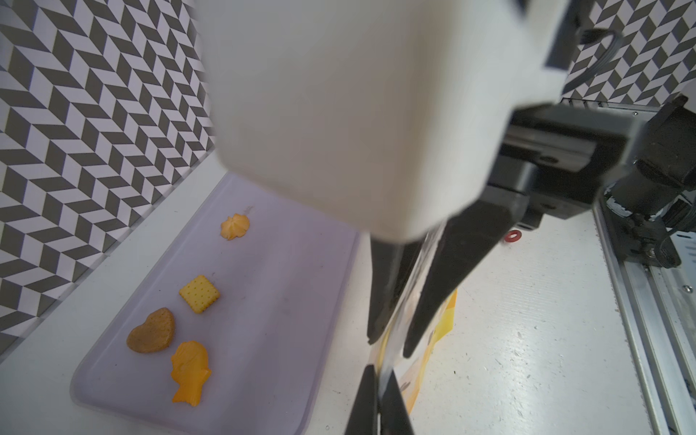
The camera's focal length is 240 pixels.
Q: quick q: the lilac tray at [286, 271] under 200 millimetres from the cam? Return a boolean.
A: False
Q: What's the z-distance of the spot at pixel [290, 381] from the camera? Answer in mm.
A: About 263 millimetres
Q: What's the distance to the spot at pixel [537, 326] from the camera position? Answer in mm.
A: About 282 millimetres
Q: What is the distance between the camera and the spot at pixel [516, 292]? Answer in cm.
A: About 30.5 centimetres
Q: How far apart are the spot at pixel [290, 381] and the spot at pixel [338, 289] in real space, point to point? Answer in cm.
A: About 10.8 centimetres
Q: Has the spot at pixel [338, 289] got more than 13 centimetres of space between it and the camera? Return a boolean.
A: True
